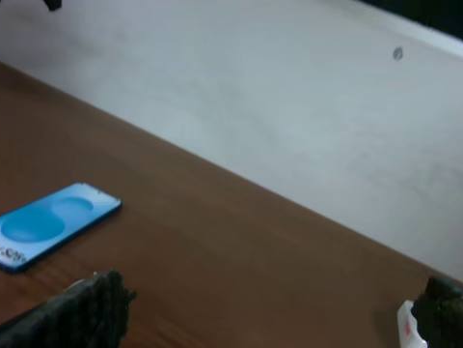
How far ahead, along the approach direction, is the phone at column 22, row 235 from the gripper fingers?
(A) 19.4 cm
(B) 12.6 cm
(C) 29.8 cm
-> (A) 19.4 cm
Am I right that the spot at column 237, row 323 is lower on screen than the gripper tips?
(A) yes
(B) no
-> (A) yes
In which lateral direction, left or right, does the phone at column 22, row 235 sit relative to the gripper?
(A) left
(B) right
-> (A) left
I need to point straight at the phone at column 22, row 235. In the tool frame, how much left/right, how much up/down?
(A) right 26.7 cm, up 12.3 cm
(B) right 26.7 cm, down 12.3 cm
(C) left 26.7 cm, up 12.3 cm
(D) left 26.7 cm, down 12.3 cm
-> (D) left 26.7 cm, down 12.3 cm
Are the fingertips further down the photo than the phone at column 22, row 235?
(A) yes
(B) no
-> (A) yes
